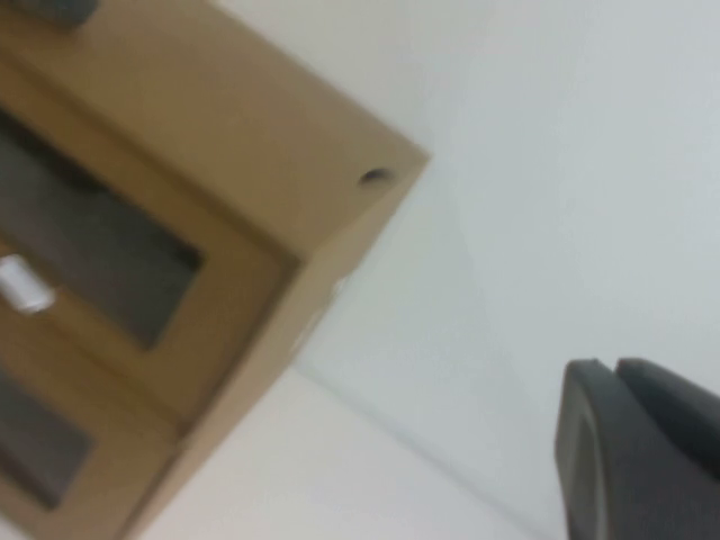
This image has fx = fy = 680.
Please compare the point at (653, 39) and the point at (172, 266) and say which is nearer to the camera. the point at (172, 266)
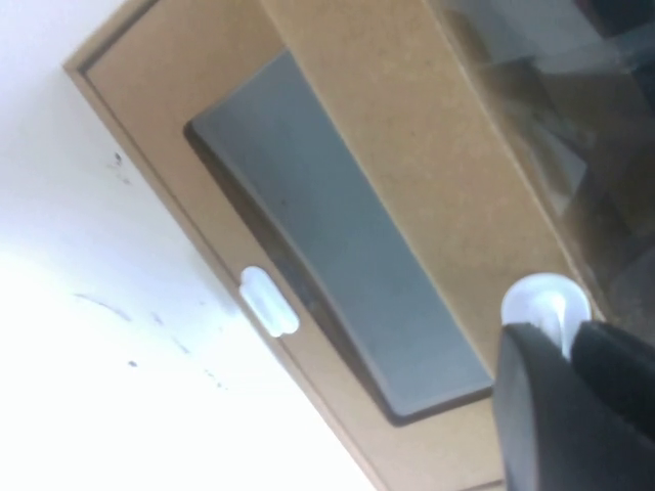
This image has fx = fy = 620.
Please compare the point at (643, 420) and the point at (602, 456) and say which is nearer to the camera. the point at (602, 456)
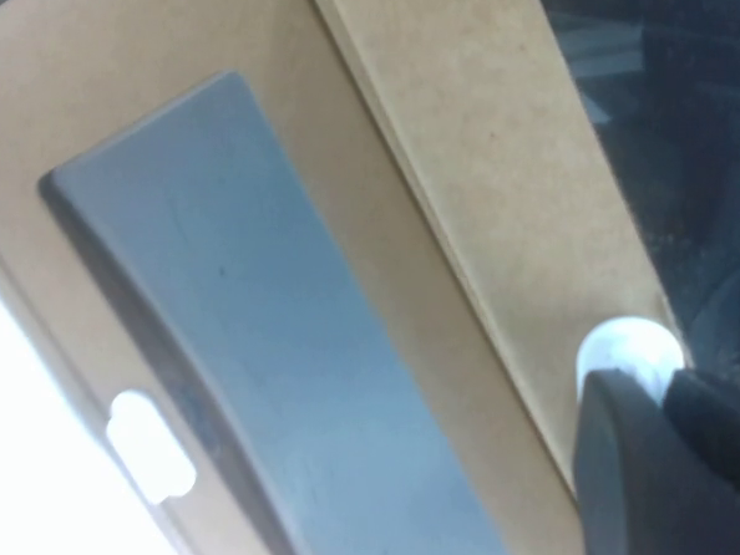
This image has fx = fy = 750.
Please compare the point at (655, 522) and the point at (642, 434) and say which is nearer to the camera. the point at (655, 522)
